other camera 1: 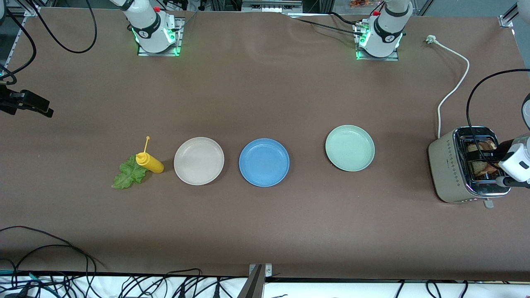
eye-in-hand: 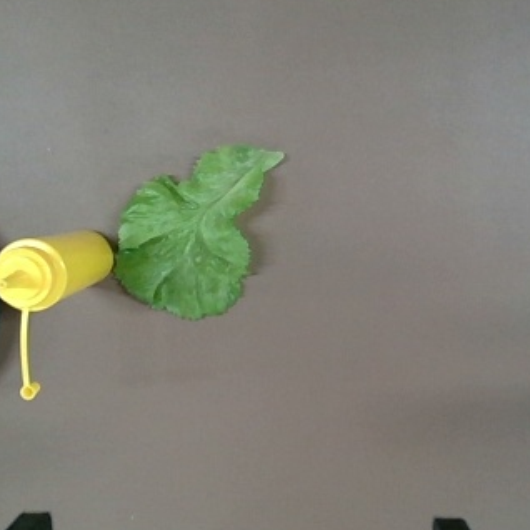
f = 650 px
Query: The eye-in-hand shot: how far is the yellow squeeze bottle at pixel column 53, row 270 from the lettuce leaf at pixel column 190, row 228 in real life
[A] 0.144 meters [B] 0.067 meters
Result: [A]
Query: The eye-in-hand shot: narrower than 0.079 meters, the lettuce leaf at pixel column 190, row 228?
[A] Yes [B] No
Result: [B]
